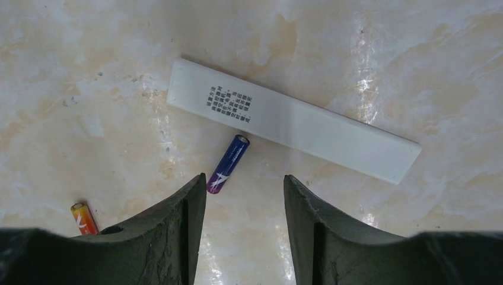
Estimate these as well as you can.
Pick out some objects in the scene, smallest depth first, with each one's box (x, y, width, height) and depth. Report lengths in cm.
long white box: [167, 59, 255, 125], 15.1 cm
dark blue battery: [207, 135, 43, 59], 15.6 cm
orange battery: [71, 202, 27, 33], 19.3 cm

